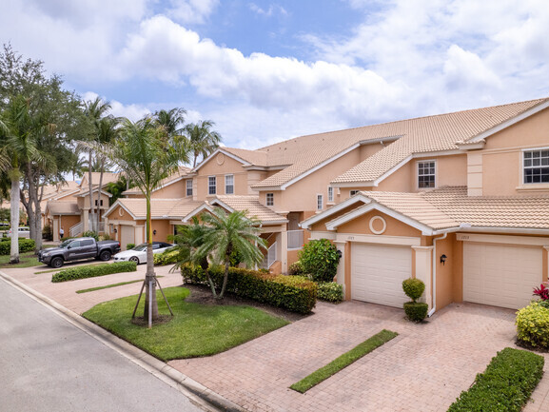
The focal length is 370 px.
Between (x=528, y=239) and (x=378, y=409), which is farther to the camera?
(x=528, y=239)

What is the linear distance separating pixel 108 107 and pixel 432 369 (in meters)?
37.2

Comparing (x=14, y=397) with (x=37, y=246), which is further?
(x=37, y=246)

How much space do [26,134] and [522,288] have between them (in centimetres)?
2637

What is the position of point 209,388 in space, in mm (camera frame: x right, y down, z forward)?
(-1342, 3784, 7692)

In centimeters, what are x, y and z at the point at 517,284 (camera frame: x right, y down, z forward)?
(799, 260, 1236)

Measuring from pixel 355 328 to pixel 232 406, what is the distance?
5071 mm

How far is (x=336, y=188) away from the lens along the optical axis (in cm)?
2123

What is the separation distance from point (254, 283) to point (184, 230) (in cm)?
321

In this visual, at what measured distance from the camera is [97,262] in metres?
24.8

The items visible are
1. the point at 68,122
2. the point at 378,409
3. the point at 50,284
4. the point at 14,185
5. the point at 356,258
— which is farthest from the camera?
the point at 68,122

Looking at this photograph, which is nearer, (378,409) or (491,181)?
(378,409)

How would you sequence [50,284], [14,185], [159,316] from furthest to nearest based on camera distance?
1. [14,185]
2. [50,284]
3. [159,316]

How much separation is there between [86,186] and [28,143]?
23502mm

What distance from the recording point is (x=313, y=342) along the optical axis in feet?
33.0

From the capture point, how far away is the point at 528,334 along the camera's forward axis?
9466 mm

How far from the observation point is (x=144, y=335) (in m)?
10.4

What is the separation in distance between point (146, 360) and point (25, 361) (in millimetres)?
2904

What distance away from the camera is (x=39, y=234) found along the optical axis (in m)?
27.7

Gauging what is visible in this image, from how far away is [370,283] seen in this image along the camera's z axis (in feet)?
44.5

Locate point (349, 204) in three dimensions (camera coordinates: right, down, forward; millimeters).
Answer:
(2861, -72, 14214)

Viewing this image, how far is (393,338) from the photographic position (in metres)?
10.3

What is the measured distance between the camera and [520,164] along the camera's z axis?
46.4ft
